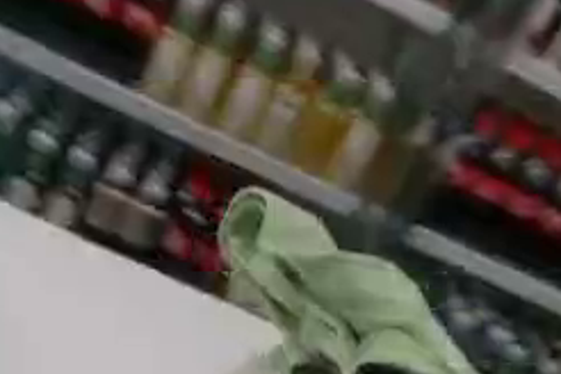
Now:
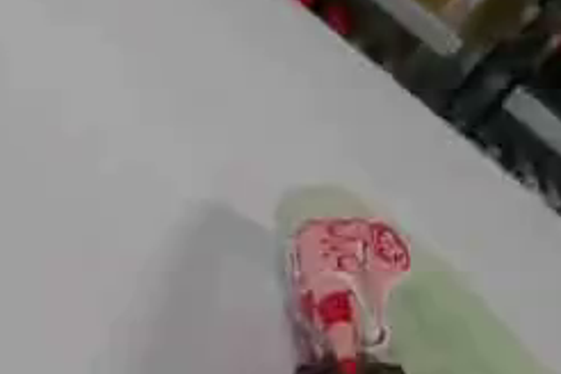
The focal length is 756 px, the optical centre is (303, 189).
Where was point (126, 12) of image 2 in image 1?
out of view
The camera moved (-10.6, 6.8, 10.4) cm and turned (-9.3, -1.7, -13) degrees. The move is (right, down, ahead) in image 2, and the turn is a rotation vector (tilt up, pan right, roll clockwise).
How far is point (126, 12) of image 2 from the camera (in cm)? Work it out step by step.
In image 1: out of view, so can't triangulate
Estimated depth ≈ 35.2 cm
